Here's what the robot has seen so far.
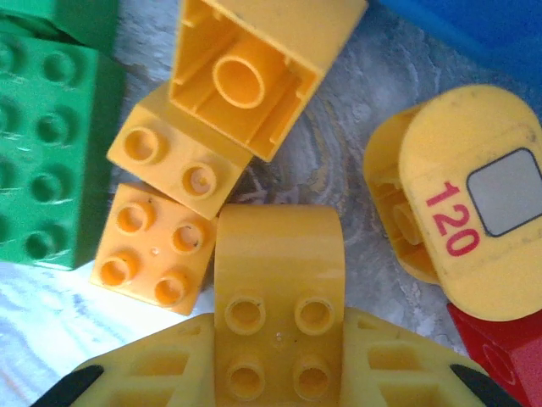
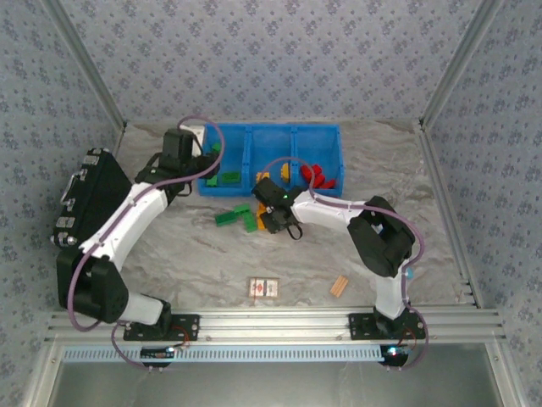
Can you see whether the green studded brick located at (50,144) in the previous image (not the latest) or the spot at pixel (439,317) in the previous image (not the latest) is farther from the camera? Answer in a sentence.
In terms of distance to the camera, between the green studded brick located at (50,144) in the previous image (not the latest) and the spot at pixel (439,317) in the previous image (not the latest) the larger belongs to the spot at pixel (439,317) in the previous image (not the latest).
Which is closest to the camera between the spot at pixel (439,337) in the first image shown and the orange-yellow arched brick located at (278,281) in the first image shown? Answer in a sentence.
Of the orange-yellow arched brick located at (278,281) in the first image shown and the spot at pixel (439,337) in the first image shown, the one nearer the lens is the orange-yellow arched brick located at (278,281) in the first image shown.
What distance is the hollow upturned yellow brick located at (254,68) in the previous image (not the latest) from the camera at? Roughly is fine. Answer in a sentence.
The camera sees the hollow upturned yellow brick located at (254,68) in the previous image (not the latest) at a depth of 3in.
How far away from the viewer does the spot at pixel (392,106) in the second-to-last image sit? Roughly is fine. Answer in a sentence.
The depth of the spot at pixel (392,106) in the second-to-last image is 4in.
